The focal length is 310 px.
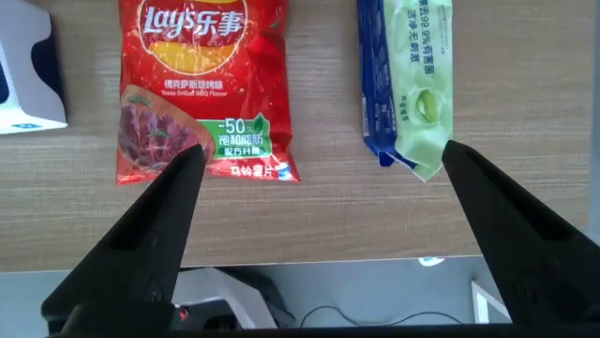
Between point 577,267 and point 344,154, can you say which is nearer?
point 577,267

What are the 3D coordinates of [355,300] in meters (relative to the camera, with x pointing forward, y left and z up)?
(1.081, -0.201, -0.469)

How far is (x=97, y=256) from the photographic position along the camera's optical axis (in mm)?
70

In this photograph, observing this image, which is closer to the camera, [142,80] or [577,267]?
[577,267]

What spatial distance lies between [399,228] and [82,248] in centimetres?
32.7

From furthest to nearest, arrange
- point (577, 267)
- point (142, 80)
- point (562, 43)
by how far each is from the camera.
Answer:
1. point (562, 43)
2. point (142, 80)
3. point (577, 267)

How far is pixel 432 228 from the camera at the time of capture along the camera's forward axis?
1.033ft

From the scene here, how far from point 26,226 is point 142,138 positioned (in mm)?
180

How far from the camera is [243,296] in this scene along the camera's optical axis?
78.8cm

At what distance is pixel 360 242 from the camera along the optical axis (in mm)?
316

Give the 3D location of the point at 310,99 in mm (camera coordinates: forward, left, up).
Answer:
(305, -12, 67)

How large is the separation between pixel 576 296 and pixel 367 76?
235 millimetres

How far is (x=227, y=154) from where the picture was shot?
0.256 meters

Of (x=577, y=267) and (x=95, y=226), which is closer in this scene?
(x=577, y=267)

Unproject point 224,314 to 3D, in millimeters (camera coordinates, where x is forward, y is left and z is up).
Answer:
(810, 196, -386)

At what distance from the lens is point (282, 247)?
0.317m

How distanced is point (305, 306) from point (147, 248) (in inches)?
43.43

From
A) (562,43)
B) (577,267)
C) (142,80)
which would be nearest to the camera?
(577,267)

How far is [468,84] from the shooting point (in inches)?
11.99

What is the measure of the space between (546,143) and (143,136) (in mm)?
384

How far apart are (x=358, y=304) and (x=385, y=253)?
0.871 meters

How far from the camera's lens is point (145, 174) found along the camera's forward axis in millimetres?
268

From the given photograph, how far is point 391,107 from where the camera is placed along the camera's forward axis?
0.724ft
